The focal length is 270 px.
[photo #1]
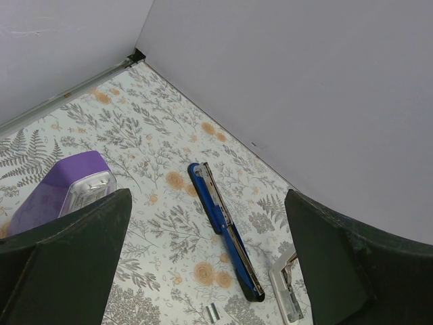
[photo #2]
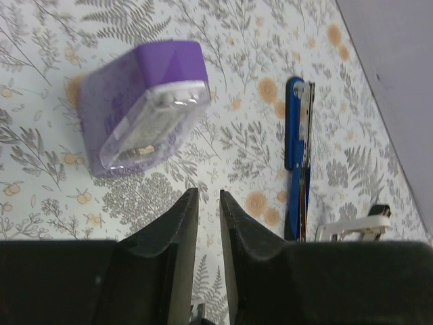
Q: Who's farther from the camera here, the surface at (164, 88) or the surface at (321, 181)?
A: surface at (321, 181)
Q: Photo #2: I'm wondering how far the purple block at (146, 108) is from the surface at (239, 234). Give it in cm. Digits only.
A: 10.0
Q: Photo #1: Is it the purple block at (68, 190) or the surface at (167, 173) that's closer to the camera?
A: purple block at (68, 190)
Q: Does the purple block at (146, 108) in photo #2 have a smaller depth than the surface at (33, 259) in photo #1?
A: Nope
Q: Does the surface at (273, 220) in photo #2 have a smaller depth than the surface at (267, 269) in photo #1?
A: Yep
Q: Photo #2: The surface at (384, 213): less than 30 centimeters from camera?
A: Nope
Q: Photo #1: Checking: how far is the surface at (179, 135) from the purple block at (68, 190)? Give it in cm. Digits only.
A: 40.2
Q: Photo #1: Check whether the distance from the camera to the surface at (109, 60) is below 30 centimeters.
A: Nope
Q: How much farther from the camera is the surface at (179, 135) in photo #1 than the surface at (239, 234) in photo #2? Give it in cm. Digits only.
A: 51.6
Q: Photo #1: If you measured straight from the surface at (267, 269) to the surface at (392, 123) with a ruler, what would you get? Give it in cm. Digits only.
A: 42.2
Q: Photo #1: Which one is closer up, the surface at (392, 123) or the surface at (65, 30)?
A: surface at (65, 30)
